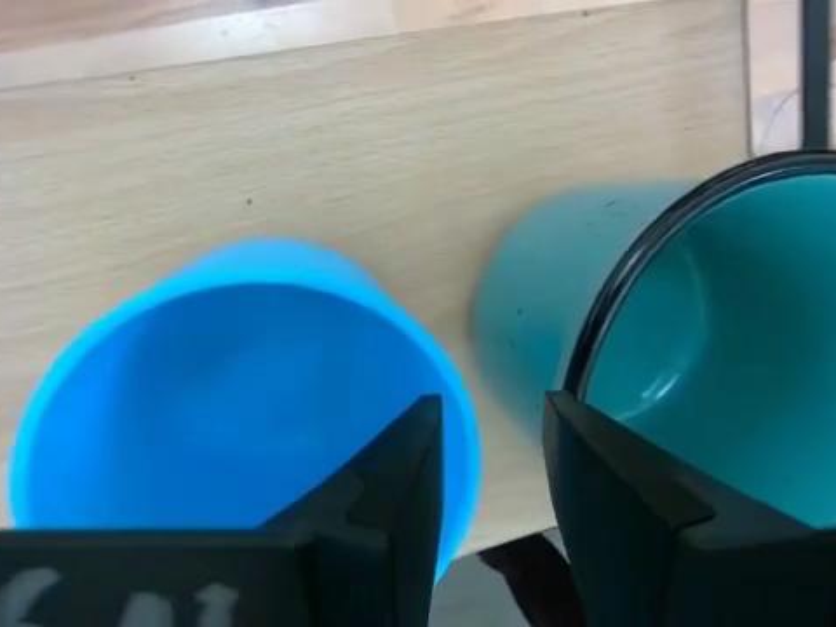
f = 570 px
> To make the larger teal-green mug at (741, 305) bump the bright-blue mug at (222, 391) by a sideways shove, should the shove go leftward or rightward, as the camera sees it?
Leftward.
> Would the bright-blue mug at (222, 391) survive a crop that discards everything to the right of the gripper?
Yes.
